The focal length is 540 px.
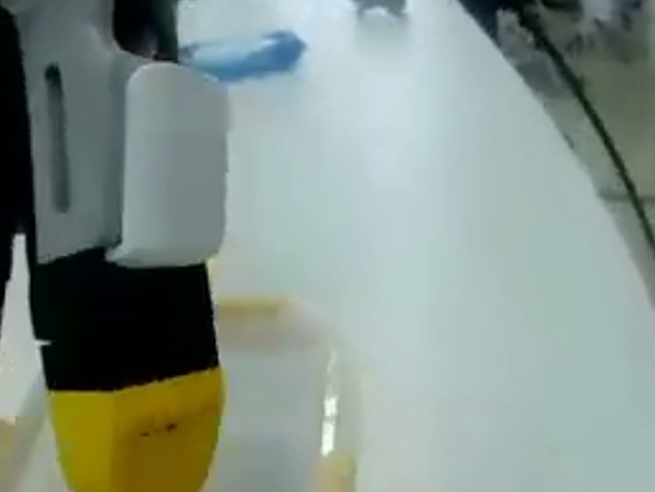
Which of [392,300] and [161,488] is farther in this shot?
[392,300]

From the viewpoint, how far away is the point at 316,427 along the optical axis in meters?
0.23

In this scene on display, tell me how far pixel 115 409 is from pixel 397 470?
0.16 m

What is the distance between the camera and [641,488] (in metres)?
0.19

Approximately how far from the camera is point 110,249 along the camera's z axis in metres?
0.08

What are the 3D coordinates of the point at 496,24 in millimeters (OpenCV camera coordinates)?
(954, -1195, 2636)

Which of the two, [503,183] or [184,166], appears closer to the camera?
[184,166]

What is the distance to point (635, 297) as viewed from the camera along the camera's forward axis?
285mm

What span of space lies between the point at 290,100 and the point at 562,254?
0.34m

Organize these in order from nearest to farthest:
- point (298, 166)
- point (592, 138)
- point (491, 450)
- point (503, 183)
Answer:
point (491, 450), point (503, 183), point (298, 166), point (592, 138)

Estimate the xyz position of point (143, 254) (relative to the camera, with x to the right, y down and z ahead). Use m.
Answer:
(-0.026, 0.001, 0.075)

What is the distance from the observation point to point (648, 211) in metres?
1.74

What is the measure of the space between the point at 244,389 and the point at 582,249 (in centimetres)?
23.1

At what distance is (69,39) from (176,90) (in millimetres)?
20

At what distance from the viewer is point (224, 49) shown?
0.68m

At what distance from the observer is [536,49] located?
2766 millimetres

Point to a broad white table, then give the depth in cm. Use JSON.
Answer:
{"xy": [483, 234], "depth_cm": 34.0}

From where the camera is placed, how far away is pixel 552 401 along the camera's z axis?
0.758 feet
